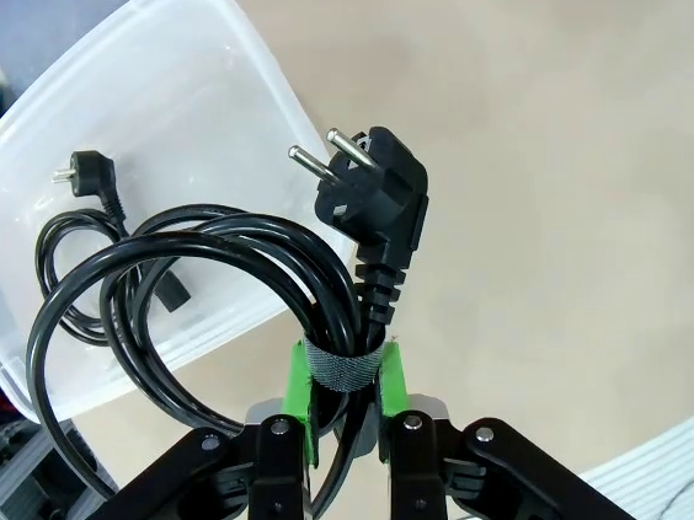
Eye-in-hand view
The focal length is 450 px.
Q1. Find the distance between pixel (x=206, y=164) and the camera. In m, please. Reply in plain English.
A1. Pixel (x=206, y=164) sits 0.342 m from the camera.

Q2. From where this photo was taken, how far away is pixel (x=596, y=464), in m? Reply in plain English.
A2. The picture puts pixel (x=596, y=464) at a depth of 0.410 m.

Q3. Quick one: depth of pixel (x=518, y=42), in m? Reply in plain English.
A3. Measured from the camera, pixel (x=518, y=42) is 0.310 m away.

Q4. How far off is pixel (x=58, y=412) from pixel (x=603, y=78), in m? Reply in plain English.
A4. The distance of pixel (x=603, y=78) from pixel (x=58, y=412) is about 0.529 m.

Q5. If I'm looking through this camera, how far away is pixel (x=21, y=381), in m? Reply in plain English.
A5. Relative to the camera, pixel (x=21, y=381) sits at a depth of 0.303 m.

